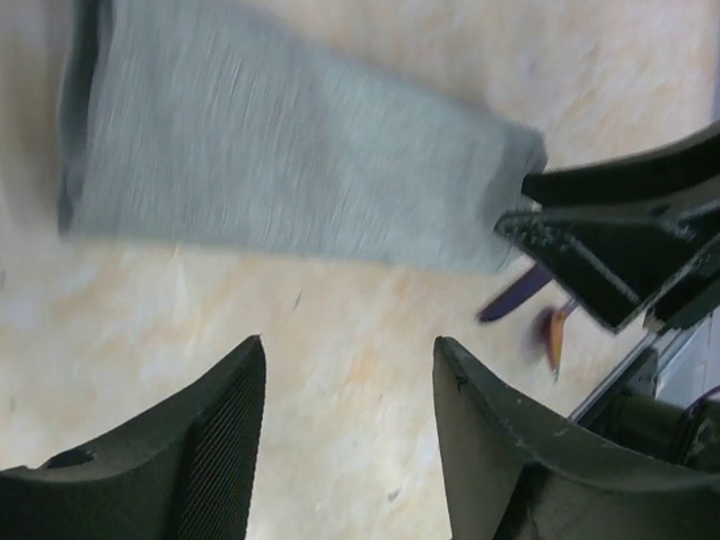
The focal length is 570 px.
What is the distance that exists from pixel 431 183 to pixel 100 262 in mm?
157

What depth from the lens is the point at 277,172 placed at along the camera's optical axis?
0.209m

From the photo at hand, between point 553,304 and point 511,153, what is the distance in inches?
6.68

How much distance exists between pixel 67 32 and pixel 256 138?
6.7 cm

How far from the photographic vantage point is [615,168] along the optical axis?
30.0 cm

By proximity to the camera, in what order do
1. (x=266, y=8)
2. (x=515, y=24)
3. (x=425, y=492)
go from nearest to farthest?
(x=266, y=8), (x=515, y=24), (x=425, y=492)

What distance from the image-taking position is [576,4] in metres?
0.386

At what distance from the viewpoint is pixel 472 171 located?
302mm

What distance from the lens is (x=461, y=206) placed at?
302 millimetres

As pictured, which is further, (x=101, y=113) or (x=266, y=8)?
(x=266, y=8)

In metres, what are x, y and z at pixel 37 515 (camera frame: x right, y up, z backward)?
(-0.026, -0.019, -0.044)

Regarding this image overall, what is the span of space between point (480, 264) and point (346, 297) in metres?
0.094

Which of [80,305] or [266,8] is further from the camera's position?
[266,8]

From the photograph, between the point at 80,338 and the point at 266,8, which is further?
the point at 266,8

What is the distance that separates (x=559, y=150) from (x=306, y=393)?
25.6 centimetres

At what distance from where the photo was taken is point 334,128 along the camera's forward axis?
0.752ft

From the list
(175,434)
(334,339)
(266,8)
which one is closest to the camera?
(175,434)

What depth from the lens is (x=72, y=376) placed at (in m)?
0.197

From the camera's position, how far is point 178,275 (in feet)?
0.716

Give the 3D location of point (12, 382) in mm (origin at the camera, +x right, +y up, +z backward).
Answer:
(-115, -37, -183)

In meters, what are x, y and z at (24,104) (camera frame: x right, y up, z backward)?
(-0.103, 0.051, -0.172)

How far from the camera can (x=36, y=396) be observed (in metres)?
0.189

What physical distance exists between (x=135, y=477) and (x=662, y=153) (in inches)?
11.84
